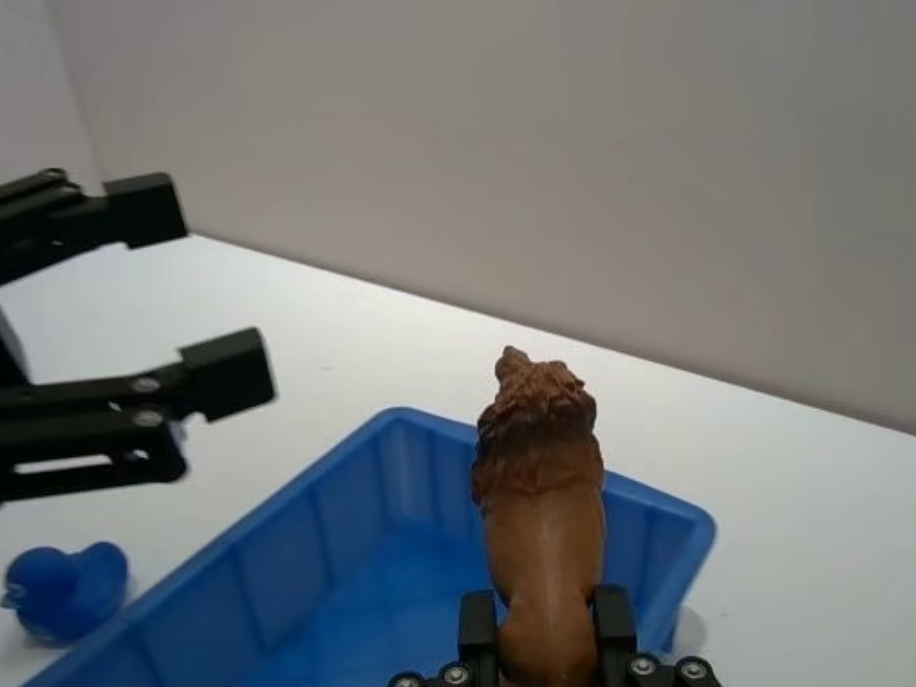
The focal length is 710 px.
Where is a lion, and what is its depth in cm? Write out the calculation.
Pixel: (537, 479)
Opposite edges: (486, 553), (604, 553)
Apparent size = 604 − 486 = 118 px
Real size ≈ 2.8 cm
Depth = focal length × real size ÷ apparent size = 710 × 2.8 ÷ 118 = 16.8 cm
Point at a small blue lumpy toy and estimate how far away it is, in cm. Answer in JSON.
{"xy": [64, 588], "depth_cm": 31.6}
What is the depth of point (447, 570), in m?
0.369
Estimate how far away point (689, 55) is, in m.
0.440
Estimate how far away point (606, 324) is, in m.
0.568
